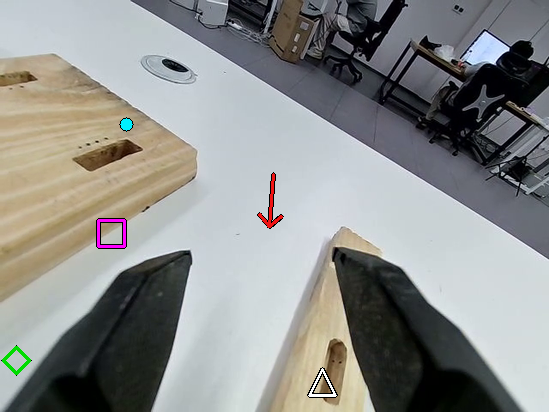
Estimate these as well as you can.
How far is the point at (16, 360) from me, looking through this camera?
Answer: 105 mm from the camera.
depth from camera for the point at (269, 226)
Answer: Approximately 206 mm.
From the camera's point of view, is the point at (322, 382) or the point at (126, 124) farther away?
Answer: The point at (126, 124) is further.
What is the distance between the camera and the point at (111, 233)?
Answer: Estimated at 156 mm.
